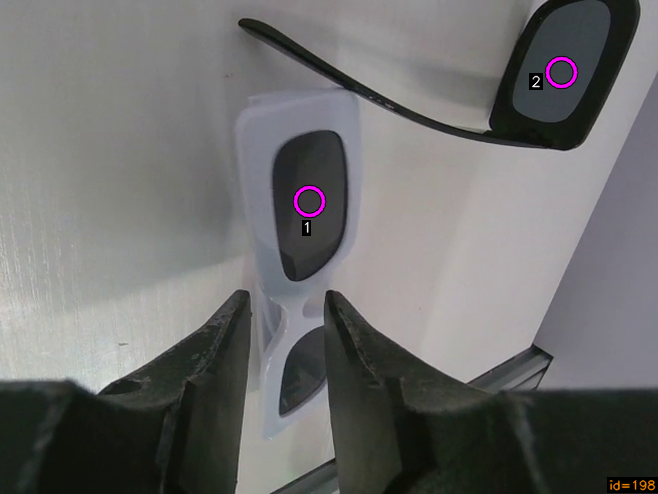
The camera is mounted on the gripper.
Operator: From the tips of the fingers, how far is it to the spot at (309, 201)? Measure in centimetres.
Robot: 3.4 centimetres in a straight line.
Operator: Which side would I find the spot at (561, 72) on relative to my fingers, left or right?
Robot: Hmm, right.
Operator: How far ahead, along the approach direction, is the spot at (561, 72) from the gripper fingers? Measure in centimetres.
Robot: It's 9.2 centimetres.
